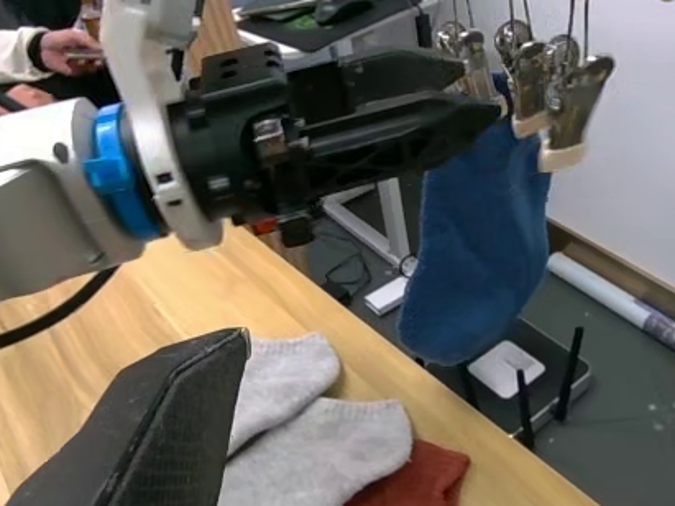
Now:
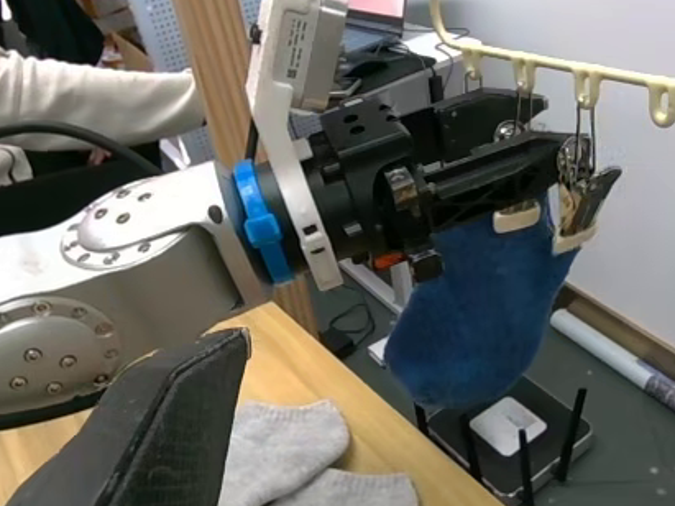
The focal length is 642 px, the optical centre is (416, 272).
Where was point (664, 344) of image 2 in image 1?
[661, 282]
